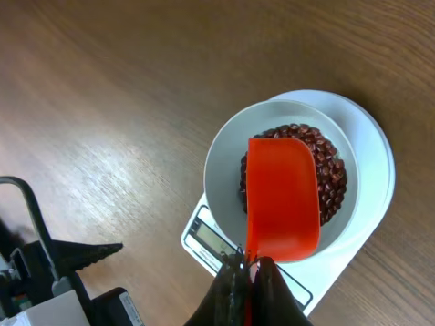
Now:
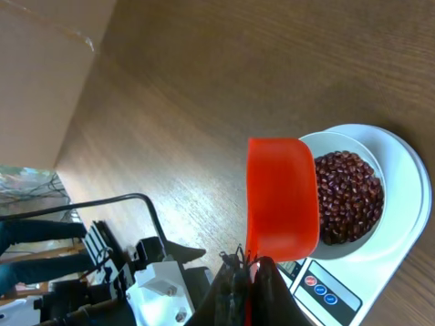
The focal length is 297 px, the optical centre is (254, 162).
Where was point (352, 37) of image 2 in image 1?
out of view
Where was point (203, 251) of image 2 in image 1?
[120, 246]
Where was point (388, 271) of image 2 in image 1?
[342, 263]
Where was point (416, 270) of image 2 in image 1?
[370, 259]
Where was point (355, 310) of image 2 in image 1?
[304, 304]
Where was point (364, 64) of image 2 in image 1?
[326, 14]
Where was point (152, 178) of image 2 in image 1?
[47, 141]
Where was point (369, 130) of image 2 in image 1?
[332, 99]
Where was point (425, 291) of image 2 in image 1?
[377, 280]
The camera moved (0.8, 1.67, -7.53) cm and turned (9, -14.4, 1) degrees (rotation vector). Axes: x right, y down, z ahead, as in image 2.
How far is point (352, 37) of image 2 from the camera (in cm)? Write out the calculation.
Match in image 1: out of view, so can't triangulate
Depth ≈ 37.5 cm
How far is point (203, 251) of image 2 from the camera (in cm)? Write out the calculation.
Match in image 1: (120, 246)
Lens distortion: small
With the camera's turn undone = (120, 246) rotated by (-9, 14.4, -1) degrees = (199, 292)
Disparity in y = 292 − 251 = 41 px
Pixels from centre = 292 − 162 = 130 px
Depth = (focal length × move down − pixels from centre × move ahead) / disparity = (297 × 1.67 − 130 × (-7.53)) / 41 = (495.99 − (-978.9)) / 41 = 1474.89 / 41 = 36.0 cm
